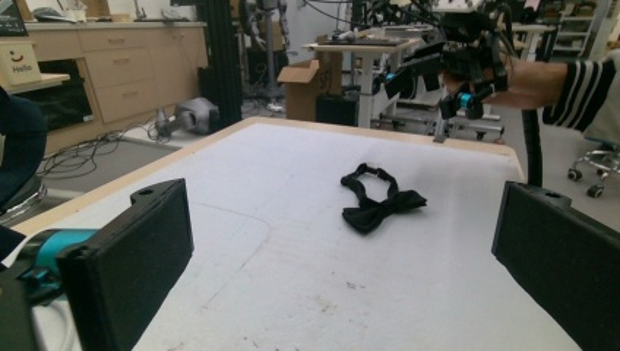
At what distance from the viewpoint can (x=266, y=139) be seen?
2.003 feet

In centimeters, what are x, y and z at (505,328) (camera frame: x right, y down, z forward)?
(14.5, 11.4, 23.5)

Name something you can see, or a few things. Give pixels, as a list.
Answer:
- bow tie (376,201)

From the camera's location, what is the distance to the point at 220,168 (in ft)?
1.608

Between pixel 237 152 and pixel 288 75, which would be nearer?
pixel 237 152

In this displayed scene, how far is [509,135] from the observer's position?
8.306 ft

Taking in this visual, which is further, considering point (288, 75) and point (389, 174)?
point (288, 75)

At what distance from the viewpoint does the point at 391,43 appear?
197.0 cm

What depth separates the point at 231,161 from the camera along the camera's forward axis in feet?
1.694

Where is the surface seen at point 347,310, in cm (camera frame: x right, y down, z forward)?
(2.9, 10.7, 25.0)

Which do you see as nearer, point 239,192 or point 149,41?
point 239,192

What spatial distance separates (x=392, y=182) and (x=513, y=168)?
21.1cm

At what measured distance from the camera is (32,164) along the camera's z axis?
0.563 feet

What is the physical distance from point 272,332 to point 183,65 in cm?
346.9

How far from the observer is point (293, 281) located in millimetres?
279

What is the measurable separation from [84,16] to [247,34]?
156.3cm

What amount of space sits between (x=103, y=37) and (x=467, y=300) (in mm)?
3072

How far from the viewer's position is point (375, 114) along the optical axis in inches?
89.51
